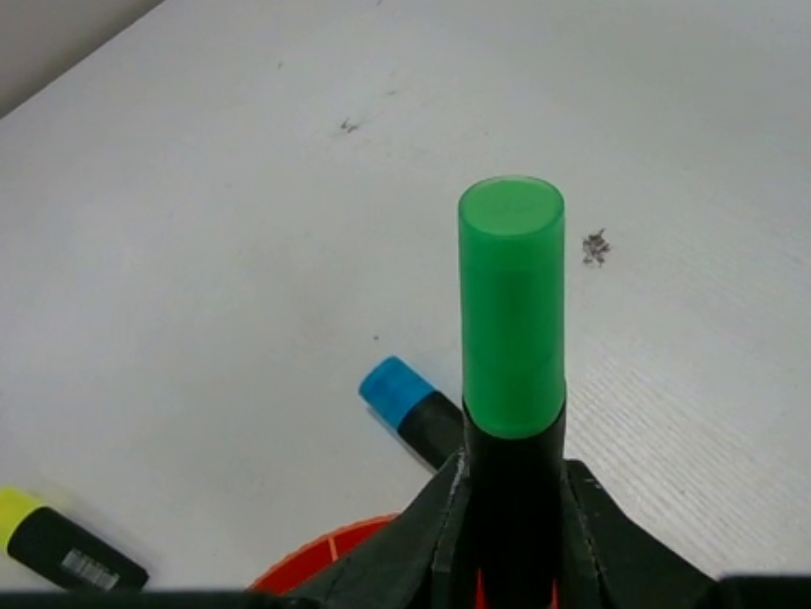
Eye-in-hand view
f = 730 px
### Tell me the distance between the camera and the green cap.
9 centimeters

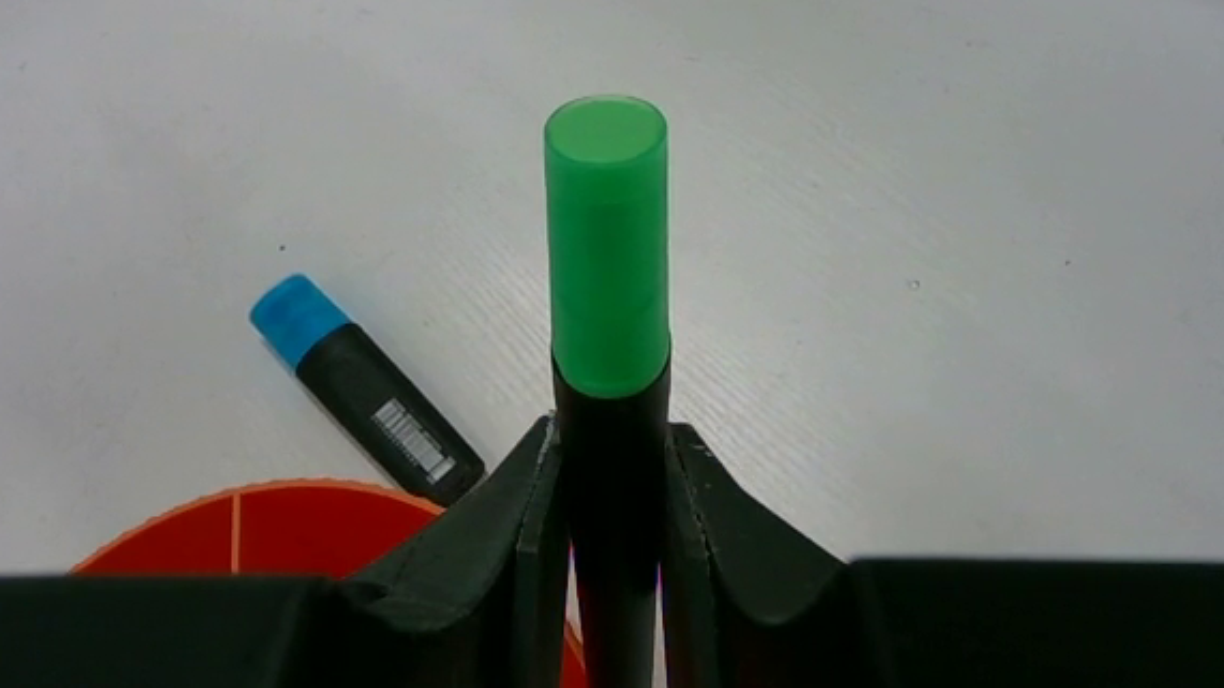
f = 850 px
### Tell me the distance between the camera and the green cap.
9 centimeters

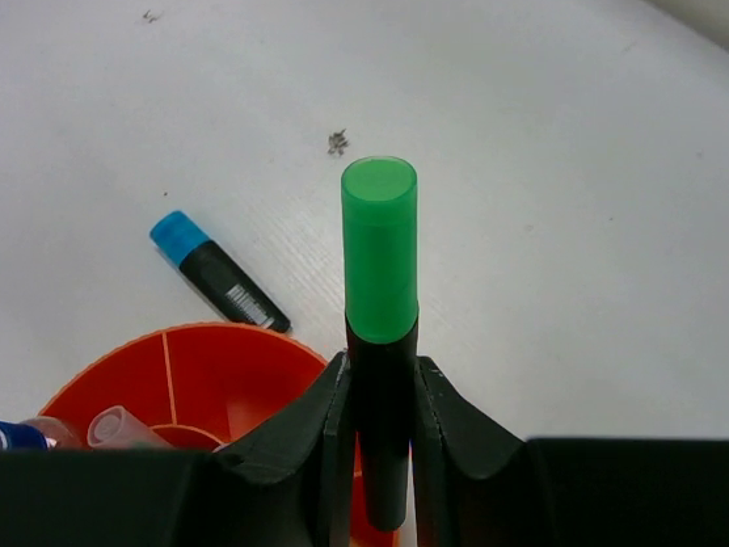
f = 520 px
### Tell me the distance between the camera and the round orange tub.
22 centimeters

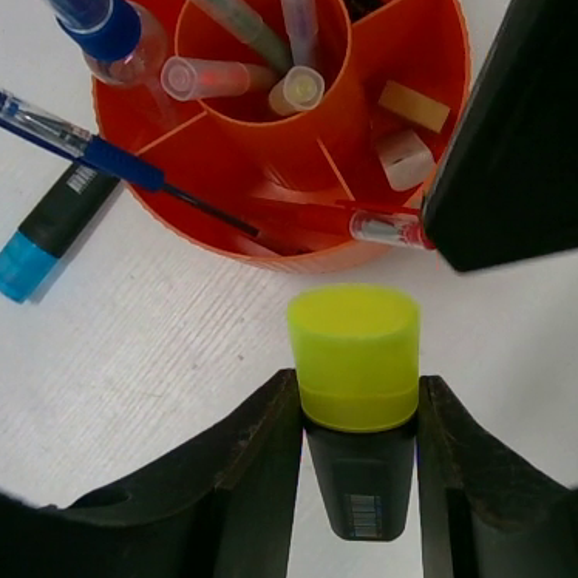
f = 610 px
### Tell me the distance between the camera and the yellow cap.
11 centimeters

